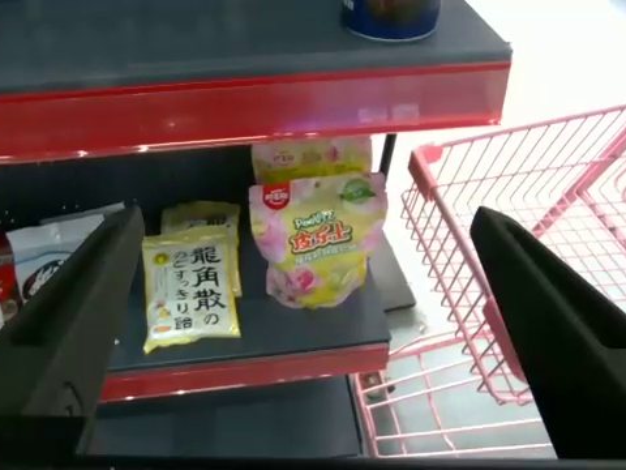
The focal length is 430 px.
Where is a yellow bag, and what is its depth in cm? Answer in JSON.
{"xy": [191, 304], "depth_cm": 60.5}
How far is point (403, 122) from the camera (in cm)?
28.2
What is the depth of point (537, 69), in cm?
201.9
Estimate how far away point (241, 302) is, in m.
0.634
